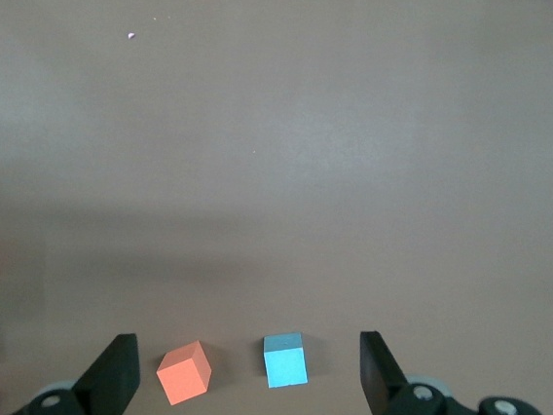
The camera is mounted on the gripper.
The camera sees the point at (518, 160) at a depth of 62.0 cm.
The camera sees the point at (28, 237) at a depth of 61.2 cm.
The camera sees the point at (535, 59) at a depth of 60.5 cm.
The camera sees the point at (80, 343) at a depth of 63.0 cm.
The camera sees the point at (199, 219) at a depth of 61.6 cm.
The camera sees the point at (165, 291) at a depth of 62.5 cm.
